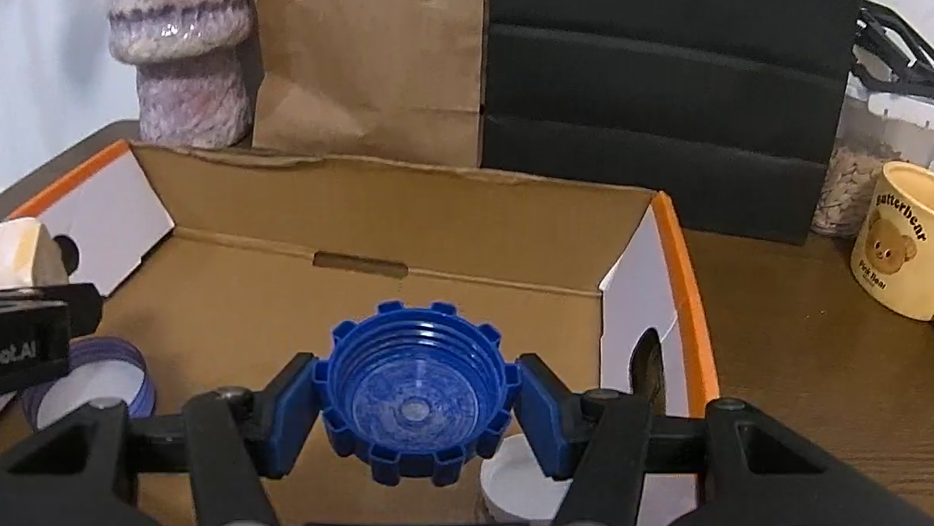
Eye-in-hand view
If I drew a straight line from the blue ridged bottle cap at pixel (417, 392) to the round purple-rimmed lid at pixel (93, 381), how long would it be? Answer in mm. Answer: I get 199 mm.
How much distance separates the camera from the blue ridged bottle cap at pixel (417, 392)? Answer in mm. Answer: It's roughly 140 mm from the lens.
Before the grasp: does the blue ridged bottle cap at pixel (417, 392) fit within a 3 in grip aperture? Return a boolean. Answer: True
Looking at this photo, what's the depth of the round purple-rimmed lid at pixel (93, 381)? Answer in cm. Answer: The camera is 25.0 cm from the round purple-rimmed lid at pixel (93, 381).
